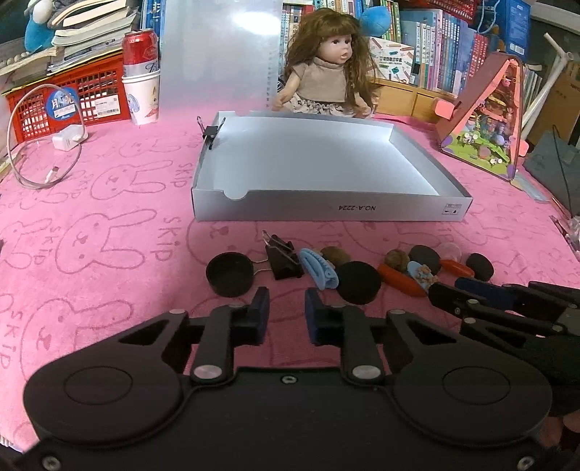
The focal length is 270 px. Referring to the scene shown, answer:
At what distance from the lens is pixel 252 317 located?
0.099 metres

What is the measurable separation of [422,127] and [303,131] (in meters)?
0.340

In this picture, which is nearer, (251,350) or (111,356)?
(111,356)

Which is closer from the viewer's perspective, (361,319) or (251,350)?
(361,319)

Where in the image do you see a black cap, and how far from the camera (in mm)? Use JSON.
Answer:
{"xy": [229, 274], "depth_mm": 186}

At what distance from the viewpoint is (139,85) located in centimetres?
37.5

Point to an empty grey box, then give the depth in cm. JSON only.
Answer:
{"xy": [326, 212], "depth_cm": 24.3}

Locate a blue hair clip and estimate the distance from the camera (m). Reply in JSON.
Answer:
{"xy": [319, 270], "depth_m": 0.189}

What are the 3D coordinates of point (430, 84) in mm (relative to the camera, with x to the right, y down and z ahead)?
(353, -359, 540)

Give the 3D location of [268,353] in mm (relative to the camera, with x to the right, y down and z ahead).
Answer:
(-13, 77, 154)

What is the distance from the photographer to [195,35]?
1.253 feet

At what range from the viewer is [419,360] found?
6.0cm

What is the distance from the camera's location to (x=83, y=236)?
0.668 ft

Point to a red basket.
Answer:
[73,98]

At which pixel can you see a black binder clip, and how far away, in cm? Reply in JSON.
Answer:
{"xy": [285, 255], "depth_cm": 19.8}

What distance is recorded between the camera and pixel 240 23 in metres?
0.384

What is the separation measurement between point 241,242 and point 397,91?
536mm

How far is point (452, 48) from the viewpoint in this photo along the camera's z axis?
0.488 m

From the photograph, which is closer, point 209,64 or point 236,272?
point 236,272

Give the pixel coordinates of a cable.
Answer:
(50, 175)

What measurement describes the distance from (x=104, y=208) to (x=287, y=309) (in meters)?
0.217

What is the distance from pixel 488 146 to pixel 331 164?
0.350 meters

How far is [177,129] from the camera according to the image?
40.1cm
